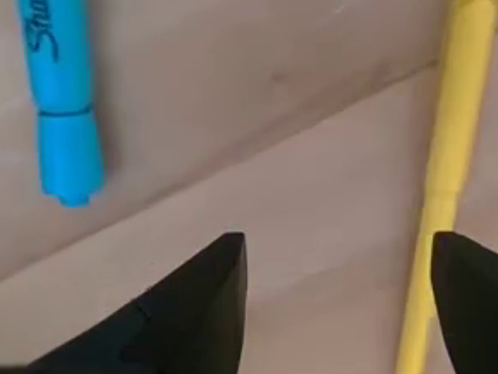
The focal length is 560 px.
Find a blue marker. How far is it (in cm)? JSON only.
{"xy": [66, 67], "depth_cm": 14.8}
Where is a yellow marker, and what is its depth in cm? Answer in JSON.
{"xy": [473, 16], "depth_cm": 14.5}
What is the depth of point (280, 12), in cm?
15.7
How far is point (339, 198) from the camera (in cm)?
17.5
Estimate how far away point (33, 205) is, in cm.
17.5
